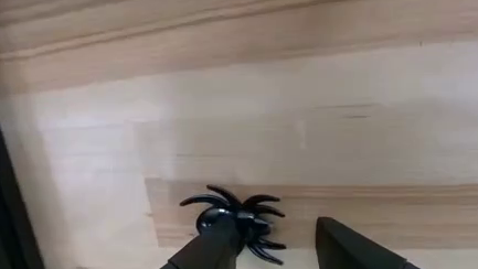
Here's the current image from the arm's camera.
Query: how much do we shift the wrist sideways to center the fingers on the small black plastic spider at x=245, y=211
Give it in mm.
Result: 11 to the left
